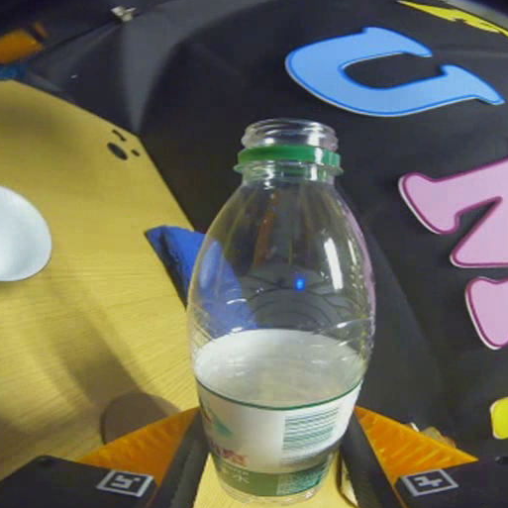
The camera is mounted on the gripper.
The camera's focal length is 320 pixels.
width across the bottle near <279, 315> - 5.9 cm
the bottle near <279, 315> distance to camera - 8.8 cm
